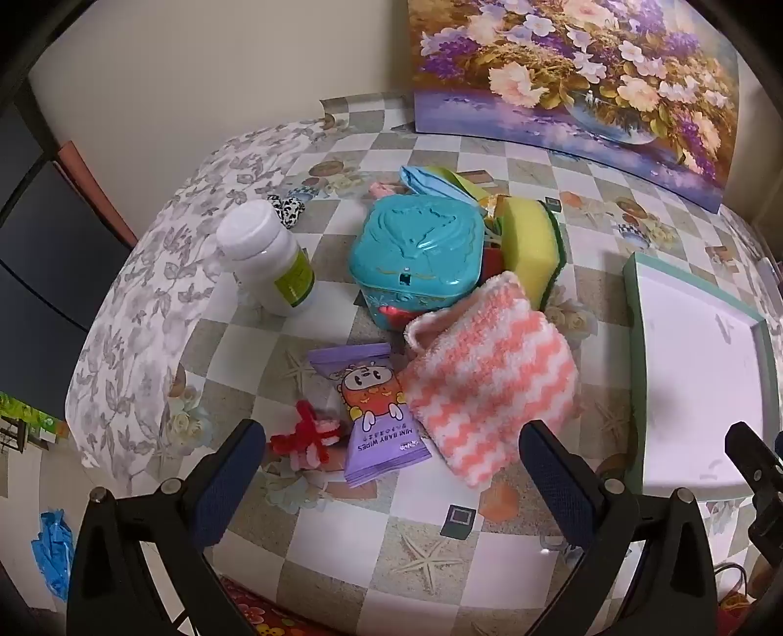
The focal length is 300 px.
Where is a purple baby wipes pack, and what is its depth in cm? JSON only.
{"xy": [384, 442], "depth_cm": 18.6}
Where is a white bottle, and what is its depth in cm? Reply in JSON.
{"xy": [267, 259], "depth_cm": 20.5}
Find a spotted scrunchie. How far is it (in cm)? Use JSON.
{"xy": [289, 208], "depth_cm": 30.5}
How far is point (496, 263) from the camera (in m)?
0.197
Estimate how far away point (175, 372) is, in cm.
26.1
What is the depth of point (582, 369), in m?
0.210
